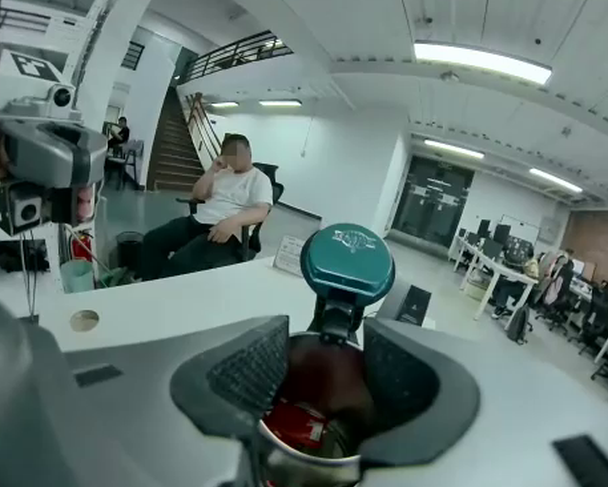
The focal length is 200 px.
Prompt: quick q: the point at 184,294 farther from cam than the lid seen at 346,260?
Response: Yes.

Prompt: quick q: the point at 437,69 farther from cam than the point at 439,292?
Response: No.

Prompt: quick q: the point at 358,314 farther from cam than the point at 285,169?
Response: No.

